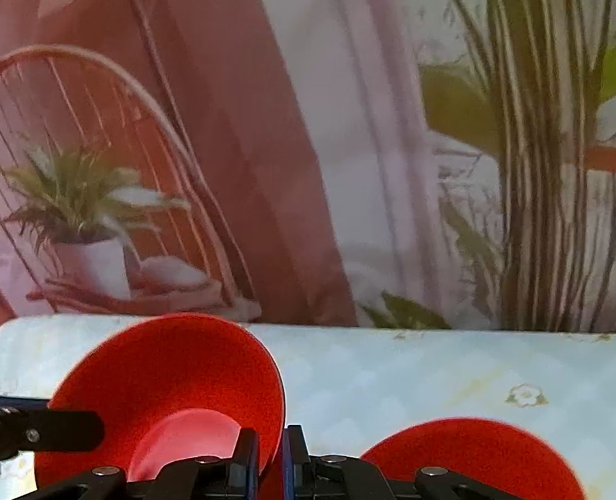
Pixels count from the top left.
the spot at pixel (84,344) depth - 45.3 centimetres
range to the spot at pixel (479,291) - 37.7 centimetres
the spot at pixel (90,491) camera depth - 6.8 centimetres
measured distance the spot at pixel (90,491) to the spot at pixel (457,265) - 34.7 centimetres
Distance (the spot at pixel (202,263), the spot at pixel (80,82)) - 23.4 centimetres
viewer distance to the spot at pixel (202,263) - 49.3 centimetres
